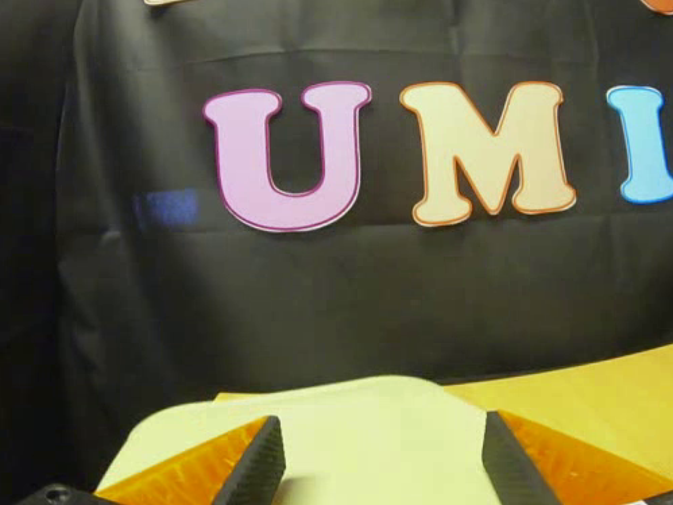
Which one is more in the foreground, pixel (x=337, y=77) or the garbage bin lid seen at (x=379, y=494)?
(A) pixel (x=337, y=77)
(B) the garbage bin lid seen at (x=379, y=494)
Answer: (B)
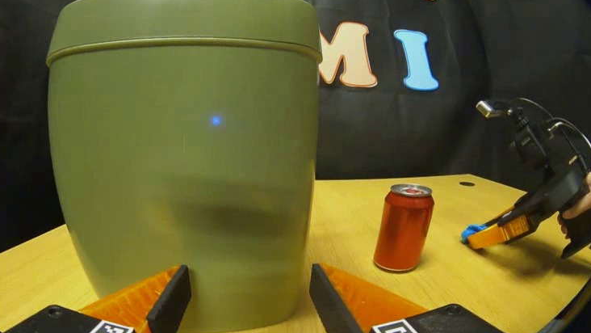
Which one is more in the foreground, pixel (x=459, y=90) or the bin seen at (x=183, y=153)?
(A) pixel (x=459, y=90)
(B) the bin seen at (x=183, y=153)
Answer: (B)
